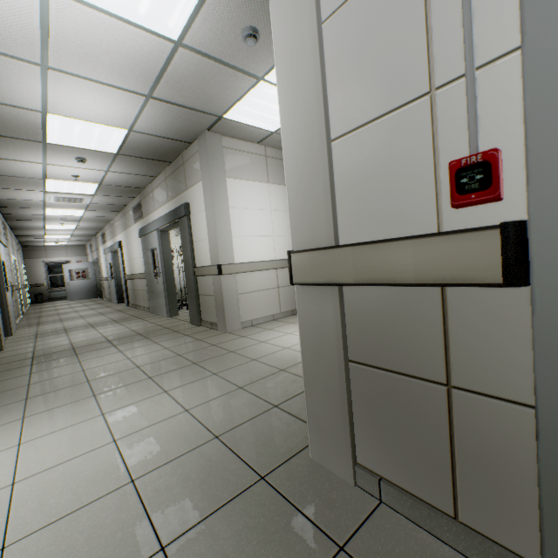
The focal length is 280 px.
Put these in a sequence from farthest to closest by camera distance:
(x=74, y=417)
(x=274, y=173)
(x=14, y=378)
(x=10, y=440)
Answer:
(x=274, y=173) → (x=14, y=378) → (x=74, y=417) → (x=10, y=440)

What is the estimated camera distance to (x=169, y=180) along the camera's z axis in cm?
589

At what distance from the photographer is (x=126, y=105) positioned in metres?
3.62

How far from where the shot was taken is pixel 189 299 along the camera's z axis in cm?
557

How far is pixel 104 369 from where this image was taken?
339 centimetres

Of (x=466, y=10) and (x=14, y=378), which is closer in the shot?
(x=466, y=10)

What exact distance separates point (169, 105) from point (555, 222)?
14.0 feet

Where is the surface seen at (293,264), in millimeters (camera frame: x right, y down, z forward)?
(75, -75, 1447)

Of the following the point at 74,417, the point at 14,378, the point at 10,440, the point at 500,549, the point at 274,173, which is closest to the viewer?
the point at 500,549

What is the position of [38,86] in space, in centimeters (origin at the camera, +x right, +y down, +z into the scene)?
(-268, -215, 312)

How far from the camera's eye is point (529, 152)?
29.2 inches

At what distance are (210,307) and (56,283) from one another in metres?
17.2

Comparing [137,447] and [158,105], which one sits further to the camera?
[158,105]

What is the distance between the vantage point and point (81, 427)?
209 centimetres

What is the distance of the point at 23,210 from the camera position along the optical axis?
322 inches

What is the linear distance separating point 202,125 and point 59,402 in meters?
3.98

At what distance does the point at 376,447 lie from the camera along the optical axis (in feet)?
4.08

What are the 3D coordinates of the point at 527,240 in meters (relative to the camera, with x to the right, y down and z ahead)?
(0.69, -0.11, 0.78)

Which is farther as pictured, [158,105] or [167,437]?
[158,105]

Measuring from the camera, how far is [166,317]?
6.80 m

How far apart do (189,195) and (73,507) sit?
475cm

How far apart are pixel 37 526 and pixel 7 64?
12.8 ft

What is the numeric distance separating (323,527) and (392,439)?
45cm
